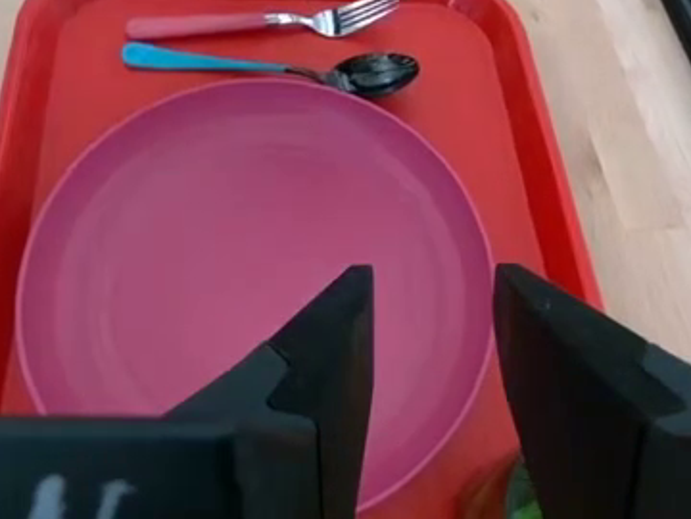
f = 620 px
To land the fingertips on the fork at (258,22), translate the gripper nine centimetres to the left, one centimetre up and thirty-six centimetres forward.
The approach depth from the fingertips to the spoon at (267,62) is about thirty-four centimetres.
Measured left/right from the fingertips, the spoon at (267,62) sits eight centimetres to the left.
